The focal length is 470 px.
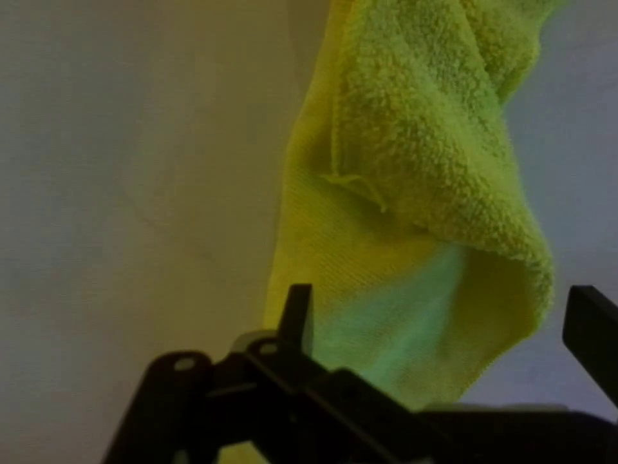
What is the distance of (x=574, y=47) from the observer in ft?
0.593

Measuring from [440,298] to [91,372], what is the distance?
0.217 metres

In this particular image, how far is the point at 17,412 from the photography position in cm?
31.5

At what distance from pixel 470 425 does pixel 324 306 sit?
3.83 inches

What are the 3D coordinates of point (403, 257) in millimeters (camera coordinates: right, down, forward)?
(36, 10, 179)

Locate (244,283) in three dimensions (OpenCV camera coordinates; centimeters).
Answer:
(-3.3, 2.7, 25.0)

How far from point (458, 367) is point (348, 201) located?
0.287 feet

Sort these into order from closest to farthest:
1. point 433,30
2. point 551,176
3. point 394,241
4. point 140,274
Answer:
point 433,30 → point 394,241 → point 551,176 → point 140,274

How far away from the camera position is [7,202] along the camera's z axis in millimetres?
256

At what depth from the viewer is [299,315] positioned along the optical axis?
0.437ft

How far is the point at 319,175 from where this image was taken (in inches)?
7.03

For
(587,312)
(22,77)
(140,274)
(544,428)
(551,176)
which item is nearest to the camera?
(544,428)

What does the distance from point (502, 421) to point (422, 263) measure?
9.3cm

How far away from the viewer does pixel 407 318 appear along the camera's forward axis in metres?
0.189

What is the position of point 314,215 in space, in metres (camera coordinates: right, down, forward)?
(0.002, -0.006, 0.182)

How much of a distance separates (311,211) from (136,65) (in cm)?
10.7

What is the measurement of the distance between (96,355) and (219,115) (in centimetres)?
16.3

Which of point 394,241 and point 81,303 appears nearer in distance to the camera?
point 394,241

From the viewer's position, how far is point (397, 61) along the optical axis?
153 millimetres

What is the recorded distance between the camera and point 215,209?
0.237m

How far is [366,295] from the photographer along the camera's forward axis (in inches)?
7.13

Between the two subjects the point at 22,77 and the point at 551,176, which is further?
the point at 22,77

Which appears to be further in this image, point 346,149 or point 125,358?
point 125,358
